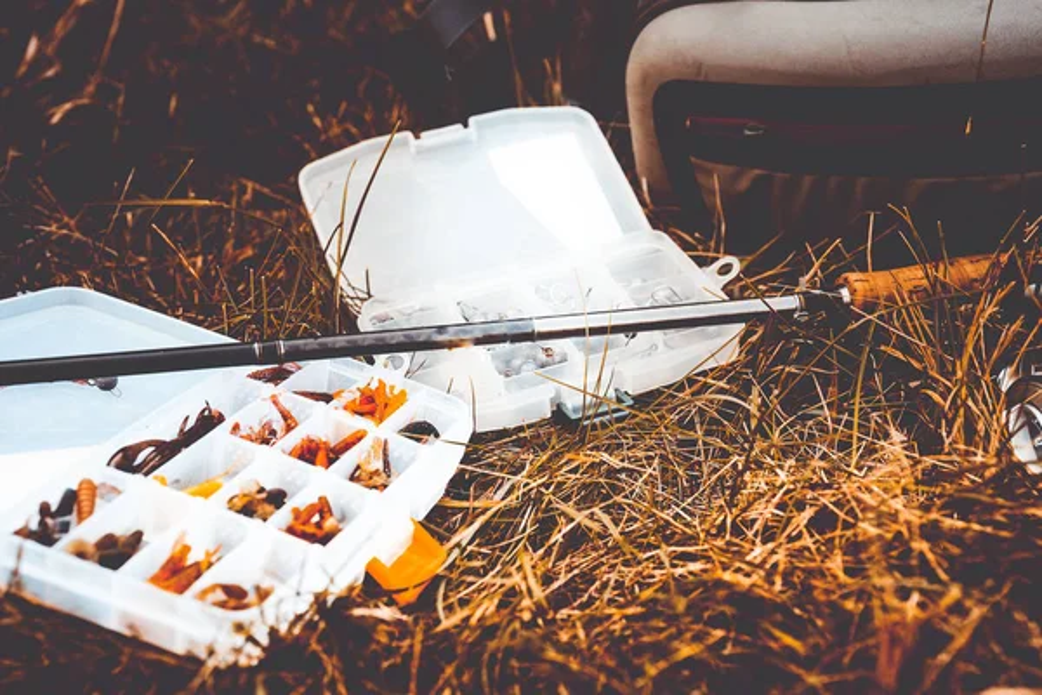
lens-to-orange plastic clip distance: 48 centimeters
